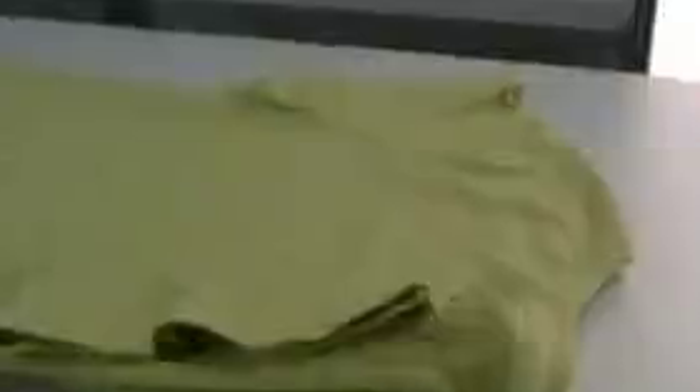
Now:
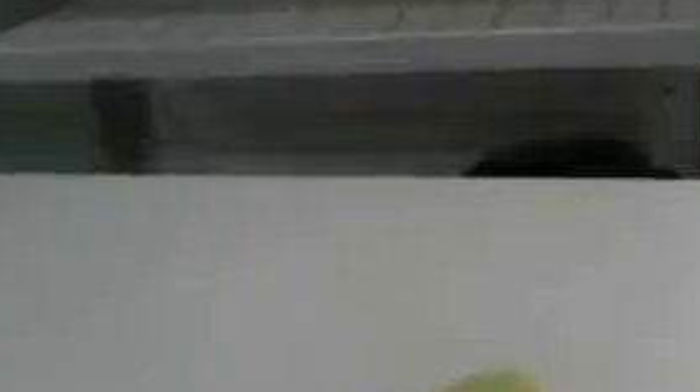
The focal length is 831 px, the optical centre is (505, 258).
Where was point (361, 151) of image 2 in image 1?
hidden
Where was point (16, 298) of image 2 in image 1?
[119, 83]
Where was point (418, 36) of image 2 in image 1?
out of view
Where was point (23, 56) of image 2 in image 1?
out of view
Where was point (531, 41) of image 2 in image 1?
out of view
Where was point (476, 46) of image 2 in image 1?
out of view
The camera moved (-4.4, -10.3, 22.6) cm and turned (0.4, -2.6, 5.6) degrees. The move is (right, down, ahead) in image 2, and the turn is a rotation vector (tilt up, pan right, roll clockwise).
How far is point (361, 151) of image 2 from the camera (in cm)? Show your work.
Same point in image 1: hidden, so can't triangulate
Depth ~ 127.4 cm
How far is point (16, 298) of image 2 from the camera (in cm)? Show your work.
Same point in image 1: (119, 83)
Lens distortion: small
With the camera's turn undone = (119, 83) rotated by (-0.4, 2.6, -5.6) degrees = (150, 128)
Disparity in y = 128 - 298 = -170 px
Pixels from centre = 128 - 258 = -130 px
Depth = (focal length * move down - pixels from centre * move ahead) / disparity = (831 * (-10.3) - (-130) * 22.6) / (-170) = (-8559.3 - (-2938)) / (-170) = -5621.3 / (-170) = 33.1 cm
